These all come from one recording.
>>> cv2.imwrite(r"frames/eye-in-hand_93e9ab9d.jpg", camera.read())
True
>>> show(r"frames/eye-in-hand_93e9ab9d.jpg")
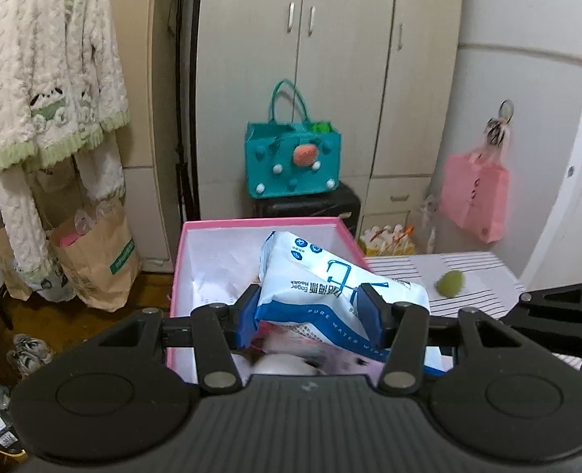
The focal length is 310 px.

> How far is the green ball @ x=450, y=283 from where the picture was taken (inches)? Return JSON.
{"result_in": 17.2}
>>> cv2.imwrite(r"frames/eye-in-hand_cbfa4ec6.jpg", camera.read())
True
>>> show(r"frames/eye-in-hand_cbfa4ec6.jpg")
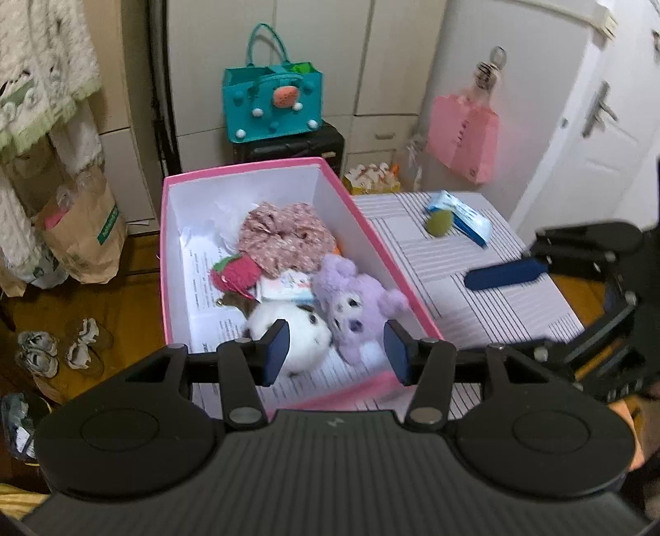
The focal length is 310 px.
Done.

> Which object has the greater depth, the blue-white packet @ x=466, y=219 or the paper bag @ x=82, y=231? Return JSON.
{"result": "paper bag"}
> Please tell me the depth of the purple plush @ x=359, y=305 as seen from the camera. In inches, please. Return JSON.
{"result_in": 11.4}
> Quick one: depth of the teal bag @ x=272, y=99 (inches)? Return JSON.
{"result_in": 31.4}
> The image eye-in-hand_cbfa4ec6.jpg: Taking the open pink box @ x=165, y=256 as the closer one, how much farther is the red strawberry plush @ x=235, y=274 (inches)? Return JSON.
{"result_in": 2.6}
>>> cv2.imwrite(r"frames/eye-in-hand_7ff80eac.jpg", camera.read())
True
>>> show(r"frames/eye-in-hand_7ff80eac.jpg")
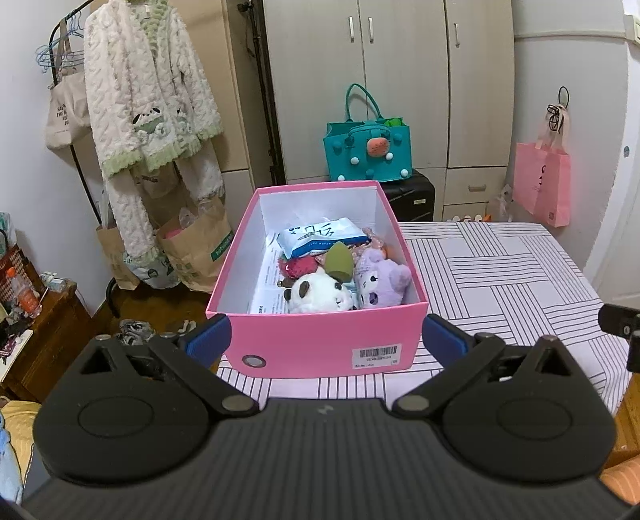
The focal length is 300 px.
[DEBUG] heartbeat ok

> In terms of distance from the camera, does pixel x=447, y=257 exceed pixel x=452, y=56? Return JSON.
{"result": false}
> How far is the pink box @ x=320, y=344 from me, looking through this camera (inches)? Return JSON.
{"result_in": 10.8}
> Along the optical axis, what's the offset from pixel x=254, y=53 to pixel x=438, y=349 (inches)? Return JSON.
{"result_in": -41.5}
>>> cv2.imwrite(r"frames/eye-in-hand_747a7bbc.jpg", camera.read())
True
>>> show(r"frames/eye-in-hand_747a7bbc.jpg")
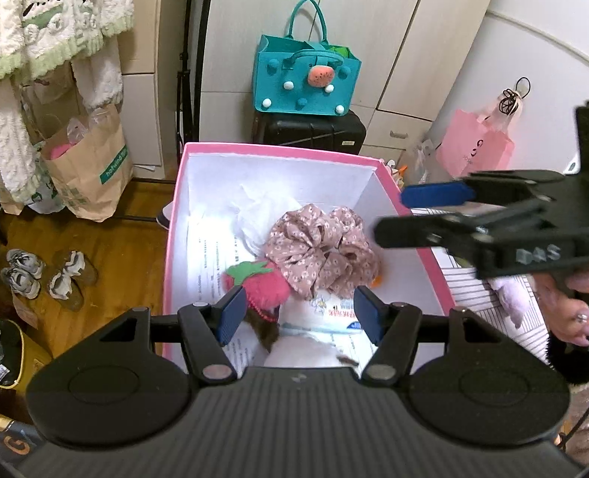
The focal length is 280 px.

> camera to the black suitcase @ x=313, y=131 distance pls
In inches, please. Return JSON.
{"result_in": 31.6}
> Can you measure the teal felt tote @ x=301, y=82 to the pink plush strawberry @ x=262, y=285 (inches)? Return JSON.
{"result_in": 26.2}
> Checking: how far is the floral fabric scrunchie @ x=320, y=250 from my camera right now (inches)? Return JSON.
{"result_in": 9.7}
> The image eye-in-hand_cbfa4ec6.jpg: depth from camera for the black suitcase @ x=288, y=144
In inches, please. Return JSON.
{"result_in": 35.8}
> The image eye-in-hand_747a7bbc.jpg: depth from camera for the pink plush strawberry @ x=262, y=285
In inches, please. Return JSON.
{"result_in": 9.2}
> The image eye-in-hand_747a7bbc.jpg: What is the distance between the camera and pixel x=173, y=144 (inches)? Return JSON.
{"result_in": 45.9}
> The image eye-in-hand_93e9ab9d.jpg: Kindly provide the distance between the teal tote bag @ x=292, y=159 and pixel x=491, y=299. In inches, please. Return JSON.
{"result_in": 26.6}
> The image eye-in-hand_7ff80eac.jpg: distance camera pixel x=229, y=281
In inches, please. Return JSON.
{"result_in": 13.0}
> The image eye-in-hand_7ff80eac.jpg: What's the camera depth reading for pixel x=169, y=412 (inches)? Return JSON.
{"result_in": 2.0}
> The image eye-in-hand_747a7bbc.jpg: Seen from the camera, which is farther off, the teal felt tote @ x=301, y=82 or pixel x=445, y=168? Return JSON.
{"result": "pixel x=445, y=168"}
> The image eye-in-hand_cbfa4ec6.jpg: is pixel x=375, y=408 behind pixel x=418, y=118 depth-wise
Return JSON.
{"result": false}
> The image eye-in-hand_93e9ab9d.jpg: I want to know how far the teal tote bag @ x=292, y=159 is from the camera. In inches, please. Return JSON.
{"result_in": 35.7}
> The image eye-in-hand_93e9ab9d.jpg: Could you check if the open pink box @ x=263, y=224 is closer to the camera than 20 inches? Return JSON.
{"result": true}
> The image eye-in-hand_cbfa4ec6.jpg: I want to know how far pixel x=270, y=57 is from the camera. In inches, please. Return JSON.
{"result_in": 33.8}
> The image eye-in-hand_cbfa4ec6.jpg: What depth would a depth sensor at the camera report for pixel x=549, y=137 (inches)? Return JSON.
{"result_in": 28.6}
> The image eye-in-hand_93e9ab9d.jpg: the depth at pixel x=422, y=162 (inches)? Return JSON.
{"result_in": 50.0}
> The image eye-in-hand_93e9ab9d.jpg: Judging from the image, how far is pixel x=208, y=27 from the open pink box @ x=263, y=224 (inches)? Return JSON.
{"result_in": 30.9}
